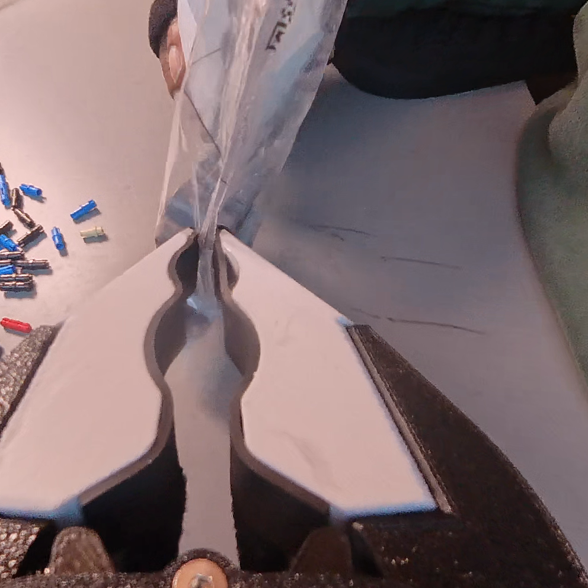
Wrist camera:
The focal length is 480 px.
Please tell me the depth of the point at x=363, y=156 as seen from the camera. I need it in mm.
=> 302 millimetres.
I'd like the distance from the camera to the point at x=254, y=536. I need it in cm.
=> 16.9 centimetres.
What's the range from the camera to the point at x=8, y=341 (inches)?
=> 8.1 inches.
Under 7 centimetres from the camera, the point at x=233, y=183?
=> No.
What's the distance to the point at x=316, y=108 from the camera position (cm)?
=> 33.0 centimetres.
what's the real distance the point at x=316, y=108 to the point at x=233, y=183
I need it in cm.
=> 21.6 centimetres.
